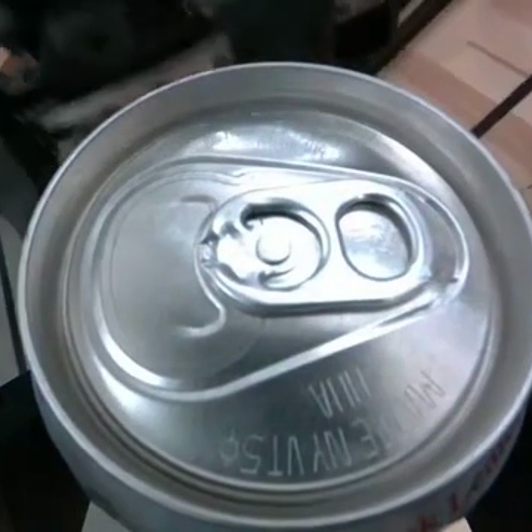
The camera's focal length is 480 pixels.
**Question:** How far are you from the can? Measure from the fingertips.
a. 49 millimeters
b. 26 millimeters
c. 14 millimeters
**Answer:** a

